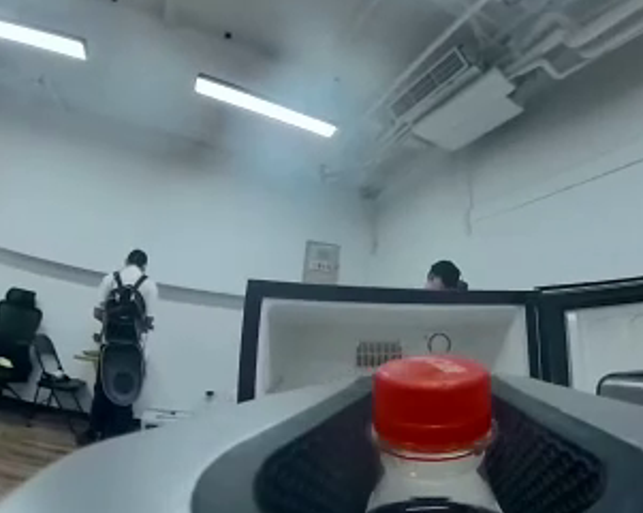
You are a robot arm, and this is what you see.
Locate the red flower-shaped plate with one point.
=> Red flower-shaped plate not found.
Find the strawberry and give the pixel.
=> Not in view.
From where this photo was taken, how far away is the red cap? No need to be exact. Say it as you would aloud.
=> Eight centimetres.
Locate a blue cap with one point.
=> Not in frame.
